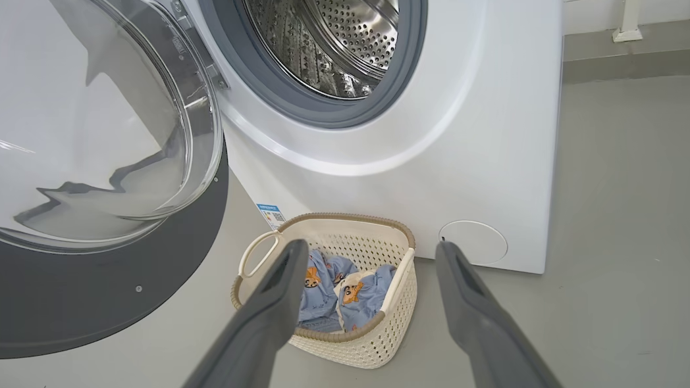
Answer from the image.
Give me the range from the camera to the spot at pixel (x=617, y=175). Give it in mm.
617 millimeters.
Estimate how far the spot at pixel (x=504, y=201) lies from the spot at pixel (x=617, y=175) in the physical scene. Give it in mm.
383 millimeters.
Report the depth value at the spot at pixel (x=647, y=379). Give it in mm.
362 millimeters.
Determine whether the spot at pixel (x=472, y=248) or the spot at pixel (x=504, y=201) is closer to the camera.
The spot at pixel (x=504, y=201).
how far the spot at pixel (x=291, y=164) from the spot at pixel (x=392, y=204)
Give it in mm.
192 millimeters.
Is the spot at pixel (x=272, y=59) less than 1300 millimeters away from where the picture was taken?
Yes.
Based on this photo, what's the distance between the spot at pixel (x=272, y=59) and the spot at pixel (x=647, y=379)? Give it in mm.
685 millimeters.
